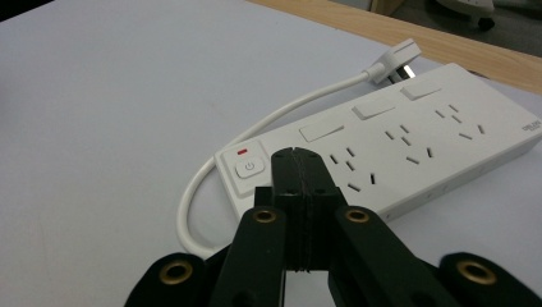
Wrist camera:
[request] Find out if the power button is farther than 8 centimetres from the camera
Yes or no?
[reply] yes
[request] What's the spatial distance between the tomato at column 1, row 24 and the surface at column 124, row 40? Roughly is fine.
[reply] tomato not visible
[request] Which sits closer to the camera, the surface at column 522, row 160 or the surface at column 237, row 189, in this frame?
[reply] the surface at column 237, row 189
